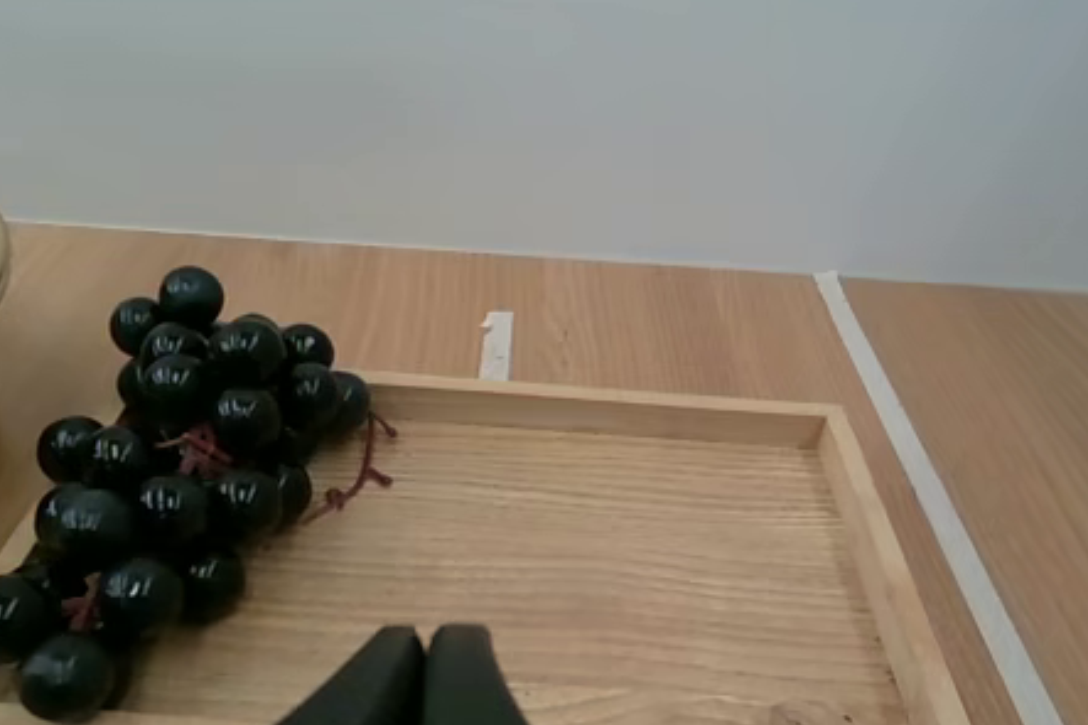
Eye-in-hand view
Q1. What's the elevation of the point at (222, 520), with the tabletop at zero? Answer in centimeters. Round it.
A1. 4 centimeters

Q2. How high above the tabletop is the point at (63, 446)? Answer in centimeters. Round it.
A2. 4 centimeters

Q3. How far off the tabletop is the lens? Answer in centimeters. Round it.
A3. 22 centimeters

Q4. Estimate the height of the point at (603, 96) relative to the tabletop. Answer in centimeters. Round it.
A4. 8 centimeters

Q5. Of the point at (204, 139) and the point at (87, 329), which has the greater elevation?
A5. The point at (204, 139)

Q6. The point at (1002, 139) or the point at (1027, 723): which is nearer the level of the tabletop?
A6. The point at (1027, 723)

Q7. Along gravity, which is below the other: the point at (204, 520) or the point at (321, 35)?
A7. The point at (204, 520)

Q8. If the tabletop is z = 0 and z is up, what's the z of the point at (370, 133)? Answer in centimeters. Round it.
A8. 6 centimeters

